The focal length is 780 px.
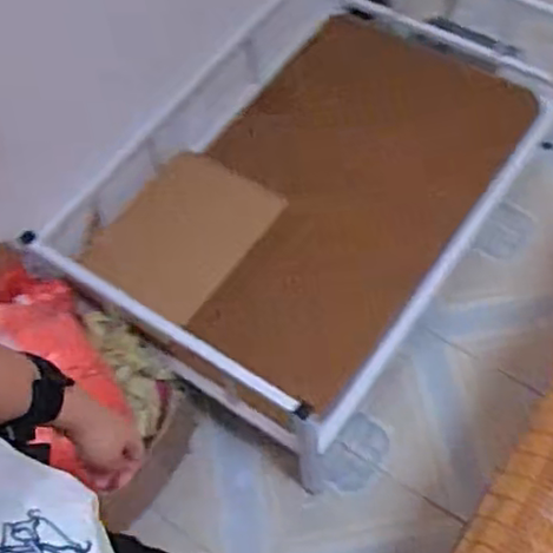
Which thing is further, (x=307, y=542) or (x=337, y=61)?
(x=337, y=61)

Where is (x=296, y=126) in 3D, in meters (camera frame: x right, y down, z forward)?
(0.042, -0.315, 1.648)

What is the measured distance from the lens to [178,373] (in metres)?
1.30

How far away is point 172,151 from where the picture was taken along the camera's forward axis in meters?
1.46

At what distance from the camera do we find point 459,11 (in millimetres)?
1852

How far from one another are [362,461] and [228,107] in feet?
2.42

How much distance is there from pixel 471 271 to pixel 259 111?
1.822 ft

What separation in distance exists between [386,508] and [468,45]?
0.94m

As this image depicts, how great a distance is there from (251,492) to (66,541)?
39.99 inches

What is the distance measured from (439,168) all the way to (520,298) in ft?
1.02

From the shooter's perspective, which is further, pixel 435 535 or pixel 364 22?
pixel 364 22

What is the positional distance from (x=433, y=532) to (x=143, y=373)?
0.58m

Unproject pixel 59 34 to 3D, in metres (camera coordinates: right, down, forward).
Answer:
(-0.207, -0.230, 0.752)

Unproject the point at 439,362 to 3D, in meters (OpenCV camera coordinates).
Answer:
(0.323, 0.171, 1.530)

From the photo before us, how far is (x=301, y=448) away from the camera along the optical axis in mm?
1277

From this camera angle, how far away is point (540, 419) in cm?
94.3

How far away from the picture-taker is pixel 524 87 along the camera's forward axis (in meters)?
1.55

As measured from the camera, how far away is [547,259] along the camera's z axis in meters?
1.53

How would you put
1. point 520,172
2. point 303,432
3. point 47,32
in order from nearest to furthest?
point 47,32
point 303,432
point 520,172

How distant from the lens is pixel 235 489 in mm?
1392

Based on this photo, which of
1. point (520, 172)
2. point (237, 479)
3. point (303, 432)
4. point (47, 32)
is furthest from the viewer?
point (520, 172)

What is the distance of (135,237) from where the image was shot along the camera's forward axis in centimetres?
144.4

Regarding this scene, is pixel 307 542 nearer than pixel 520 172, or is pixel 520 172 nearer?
pixel 307 542
